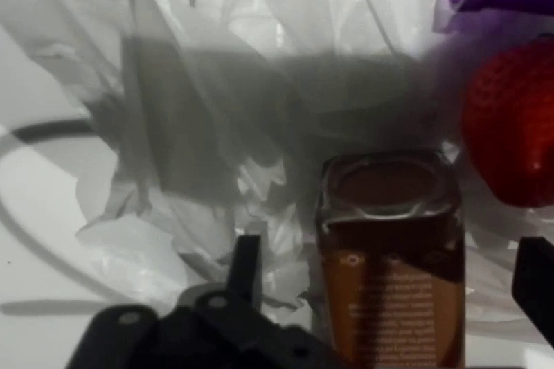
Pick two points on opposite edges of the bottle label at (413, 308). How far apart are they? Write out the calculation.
Physical size ≈ 3.9 cm
Edge pixels: (329, 310), (462, 307)
Apparent size = √((462 - 329)² + (310 - 307)²) = 133 px
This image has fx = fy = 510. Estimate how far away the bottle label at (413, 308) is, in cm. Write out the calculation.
Distance from the camera = focal length · physical size / apparent size = 510 · 3.9 / 133 = 15.0 cm
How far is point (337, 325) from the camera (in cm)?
15.6
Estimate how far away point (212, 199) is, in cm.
19.0
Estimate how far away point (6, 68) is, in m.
0.184
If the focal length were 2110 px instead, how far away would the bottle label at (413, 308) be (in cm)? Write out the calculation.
Distance from the camera = focal length · physical size / apparent size = 2110 · 3.9 / 133 = 61.9 cm
